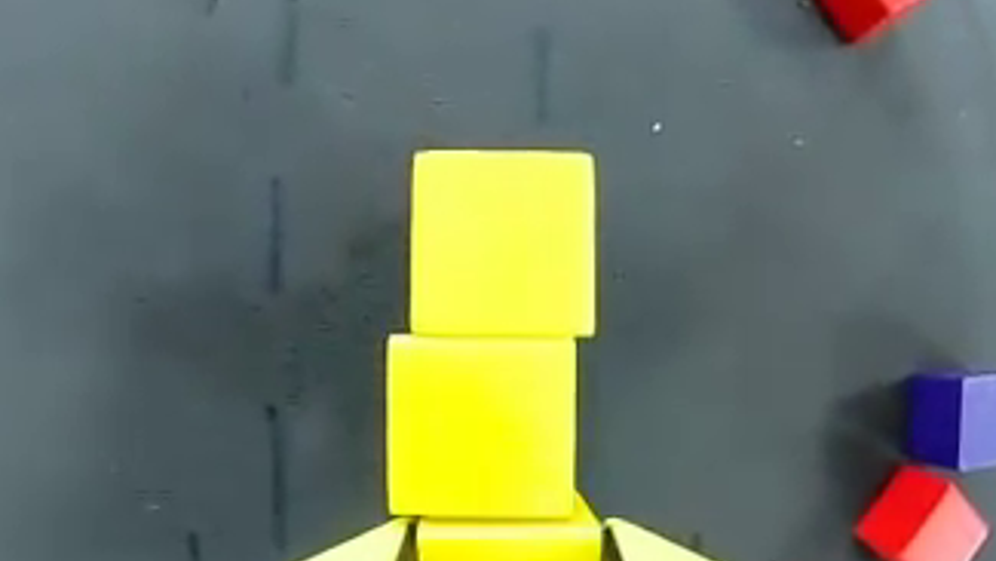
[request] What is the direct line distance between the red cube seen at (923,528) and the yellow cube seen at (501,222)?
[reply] Approx. 16.5 centimeters
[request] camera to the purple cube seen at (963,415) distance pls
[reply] Approx. 16.2 centimeters
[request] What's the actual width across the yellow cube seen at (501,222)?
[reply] Approx. 2.9 centimeters
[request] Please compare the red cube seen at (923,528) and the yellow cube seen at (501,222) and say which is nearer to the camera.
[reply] The yellow cube
